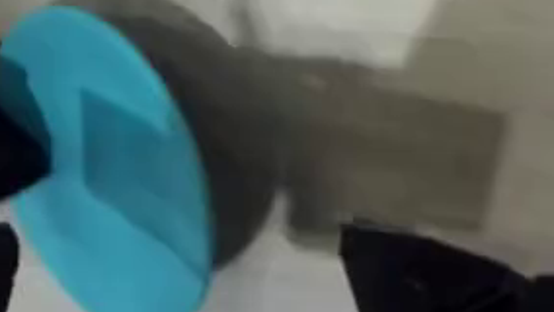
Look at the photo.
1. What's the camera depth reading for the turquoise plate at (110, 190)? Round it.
Roughly 24 cm.
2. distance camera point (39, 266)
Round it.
Roughly 29 cm.
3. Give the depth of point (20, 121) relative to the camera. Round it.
Roughly 25 cm.
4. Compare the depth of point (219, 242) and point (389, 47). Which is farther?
Point (219, 242).
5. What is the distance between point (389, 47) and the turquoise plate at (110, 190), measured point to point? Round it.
Roughly 10 cm.
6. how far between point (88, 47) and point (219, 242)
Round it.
Roughly 9 cm.
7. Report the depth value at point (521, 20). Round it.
Roughly 20 cm.
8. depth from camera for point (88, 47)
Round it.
Roughly 22 cm.
